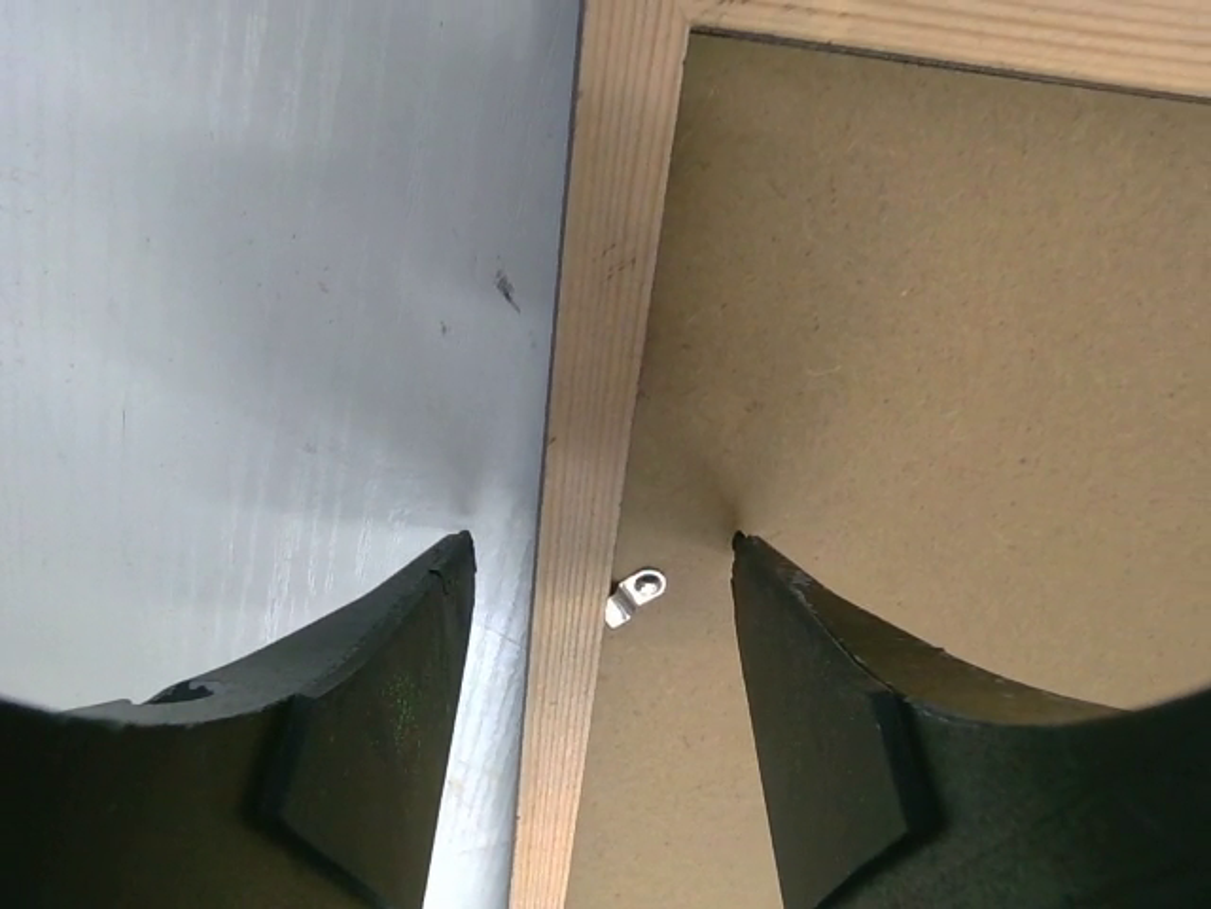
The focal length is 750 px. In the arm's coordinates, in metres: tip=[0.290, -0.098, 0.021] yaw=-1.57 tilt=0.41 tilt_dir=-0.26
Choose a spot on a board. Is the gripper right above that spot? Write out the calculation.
Board: pixel (909, 341)
Where the gripper would land: (595, 561)
Offset right in the image ≈ 0.058 m
Offset up in the image ≈ 0.042 m
Image right, in the arm's axes = (cos(yaw), sin(yaw)) = (cos(-1.57), sin(-1.57)) = (0.001, -1.000)
Image up, in the arm's axes = (-sin(yaw), cos(yaw)) = (1.000, 0.001)
Move = offset right × image right + offset up × image up = 0.058 × (0.001, -1.000) + 0.042 × (1.000, 0.001) = (0.042, -0.058) m
New position = tip + move = (0.290, -0.098) + (0.042, -0.058) = (0.332, -0.156) m
Length of the move = √(0.042² + (-0.058)²) = 0.072 m
Lined up (within 0.02 m)? 0.072 ≥ 0.02, so no
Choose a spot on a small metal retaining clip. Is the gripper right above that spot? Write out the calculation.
Small metal retaining clip: pixel (638, 597)
Where the gripper would land: (595, 561)
Offset right in the image ≈ 0.009 m
Offset up in the image ≈ -0.011 m
Image right, in the arm's axes = (cos(yaw), sin(yaw)) = (cos(-1.57), sin(-1.57)) = (0.001, -1.000)
Image up, in the arm's axes = (-sin(yaw), cos(yaw)) = (1.000, 0.001)
Move = offset right × image right + offset up × image up = 0.009 × (0.001, -1.000) + (-0.011) × (1.000, 0.001) = (-0.011, -0.009) m
New position = tip + move = (0.290, -0.098) + (-0.011, -0.009) = (0.279, -0.107) m
Length of the move = √((-0.011)² + (-0.009)²) = 0.014 m
Lined up (within 0.02 m)? 0.014 < 0.02, so yes
